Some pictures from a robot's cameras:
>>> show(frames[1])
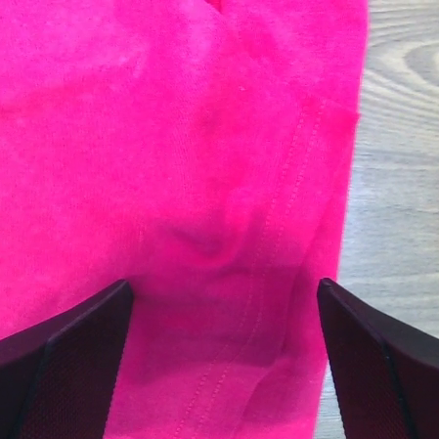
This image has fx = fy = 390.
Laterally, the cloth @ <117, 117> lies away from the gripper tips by 3.7cm left.
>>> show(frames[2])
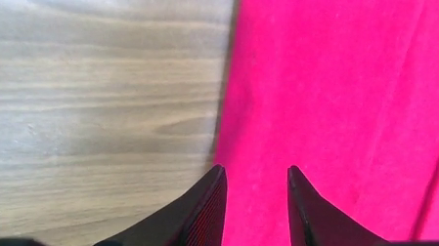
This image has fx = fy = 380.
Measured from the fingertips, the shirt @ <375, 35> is 12.1cm away.
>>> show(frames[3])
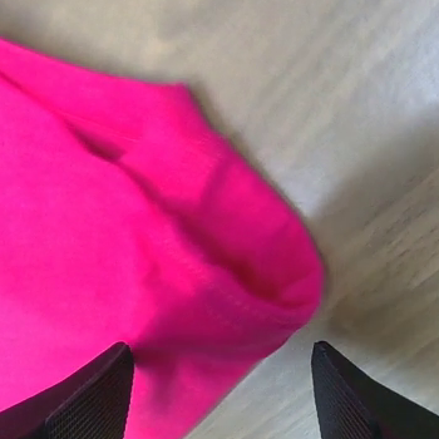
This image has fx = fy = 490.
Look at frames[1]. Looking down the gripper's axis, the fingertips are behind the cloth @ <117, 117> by 4.3cm.
